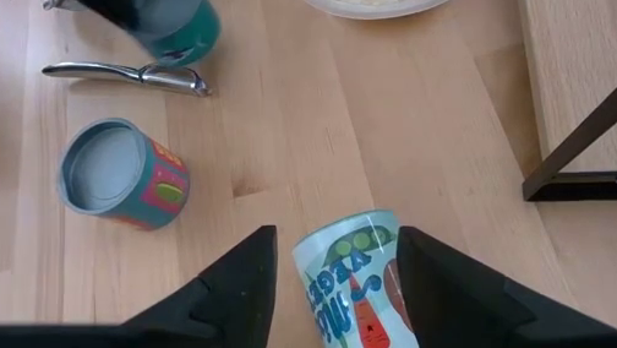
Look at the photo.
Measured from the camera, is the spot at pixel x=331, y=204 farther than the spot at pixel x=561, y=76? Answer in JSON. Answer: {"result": true}
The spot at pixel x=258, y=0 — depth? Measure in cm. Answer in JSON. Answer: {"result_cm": 33.7}
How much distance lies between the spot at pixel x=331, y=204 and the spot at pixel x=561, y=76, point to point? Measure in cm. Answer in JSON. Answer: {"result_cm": 15.0}
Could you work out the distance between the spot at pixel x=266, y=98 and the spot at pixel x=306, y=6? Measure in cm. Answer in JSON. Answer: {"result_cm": 8.6}
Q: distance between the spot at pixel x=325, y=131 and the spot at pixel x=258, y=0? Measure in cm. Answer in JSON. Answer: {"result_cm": 13.8}
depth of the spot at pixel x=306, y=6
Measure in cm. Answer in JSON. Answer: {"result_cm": 32.4}
